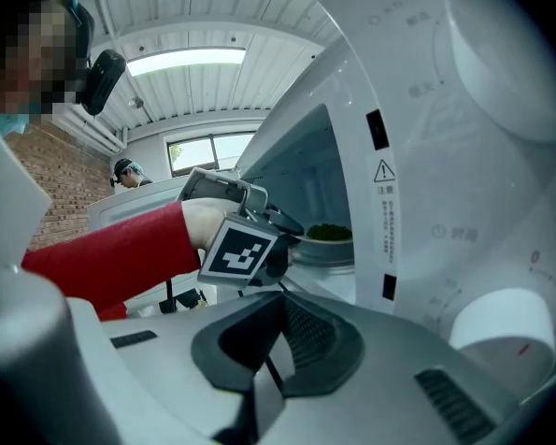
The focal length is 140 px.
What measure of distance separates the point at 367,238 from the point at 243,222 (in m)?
0.088

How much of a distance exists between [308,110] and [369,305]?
16.0 cm

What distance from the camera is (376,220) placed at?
7.5 cm

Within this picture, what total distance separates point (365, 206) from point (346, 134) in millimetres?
46

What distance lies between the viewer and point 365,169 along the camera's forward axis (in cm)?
7.1

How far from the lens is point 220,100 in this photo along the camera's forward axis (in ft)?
5.977

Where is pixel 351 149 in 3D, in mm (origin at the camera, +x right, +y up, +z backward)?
(44, 44, -74)

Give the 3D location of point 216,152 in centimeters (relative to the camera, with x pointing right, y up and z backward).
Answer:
(-120.8, 135.9, -247.4)

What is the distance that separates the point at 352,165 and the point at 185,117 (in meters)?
3.135

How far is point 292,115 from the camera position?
4.05 inches

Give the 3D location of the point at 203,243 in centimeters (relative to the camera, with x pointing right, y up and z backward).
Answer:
(-7.3, -2.0, -12.7)

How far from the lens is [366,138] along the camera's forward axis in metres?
0.064

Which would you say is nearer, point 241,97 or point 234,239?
point 234,239

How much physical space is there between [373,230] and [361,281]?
46 millimetres

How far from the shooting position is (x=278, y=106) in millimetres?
111

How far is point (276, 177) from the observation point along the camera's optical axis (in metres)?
0.380

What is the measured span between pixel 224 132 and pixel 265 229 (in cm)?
312.7

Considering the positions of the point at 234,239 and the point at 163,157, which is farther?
the point at 163,157

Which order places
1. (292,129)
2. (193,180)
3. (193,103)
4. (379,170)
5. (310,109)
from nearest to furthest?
(379,170) → (310,109) → (292,129) → (193,180) → (193,103)

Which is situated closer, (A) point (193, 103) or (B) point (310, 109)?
(B) point (310, 109)

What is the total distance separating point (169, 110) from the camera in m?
1.664

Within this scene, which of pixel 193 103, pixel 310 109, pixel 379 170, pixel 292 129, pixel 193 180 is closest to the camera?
pixel 379 170

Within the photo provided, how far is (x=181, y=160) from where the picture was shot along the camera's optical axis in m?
2.284
